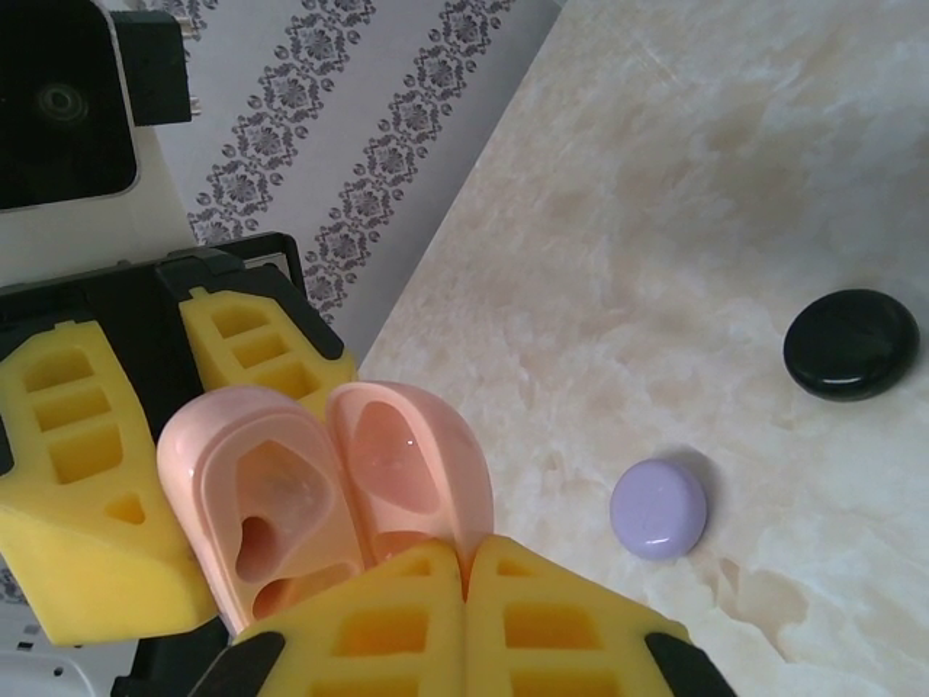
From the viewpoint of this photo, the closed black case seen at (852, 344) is 9.0 in away.
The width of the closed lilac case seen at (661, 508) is 1.9 in.
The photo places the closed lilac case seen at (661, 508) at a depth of 10.6 in.
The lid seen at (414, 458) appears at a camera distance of 3.4 in.
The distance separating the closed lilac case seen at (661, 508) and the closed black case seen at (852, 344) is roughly 4.2 in.
